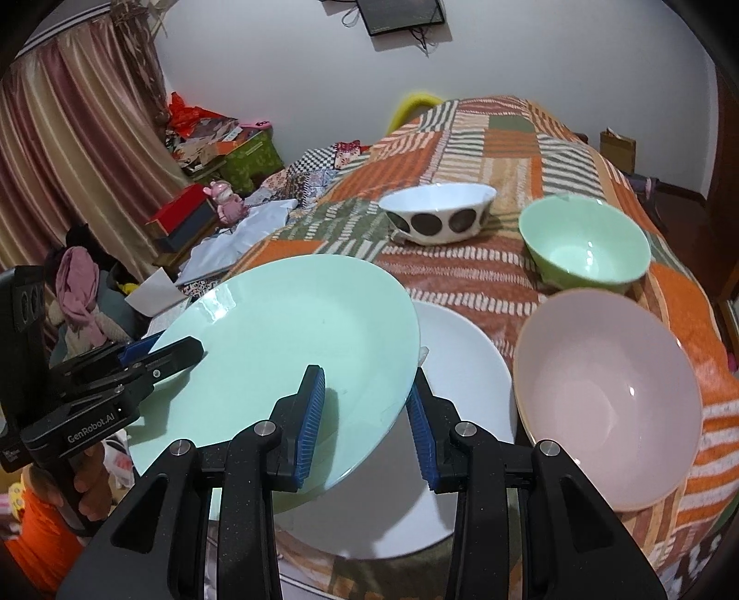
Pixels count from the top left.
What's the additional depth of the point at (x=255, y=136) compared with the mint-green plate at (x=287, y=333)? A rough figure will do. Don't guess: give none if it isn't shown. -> 133cm more distance.
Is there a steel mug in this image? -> Nope
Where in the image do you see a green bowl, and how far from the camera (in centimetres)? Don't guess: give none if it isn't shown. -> (x=584, y=240), 24cm
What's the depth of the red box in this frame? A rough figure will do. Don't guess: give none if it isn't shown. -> Looks like 100cm.
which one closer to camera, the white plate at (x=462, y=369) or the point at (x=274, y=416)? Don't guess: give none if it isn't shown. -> The point at (x=274, y=416), I think.
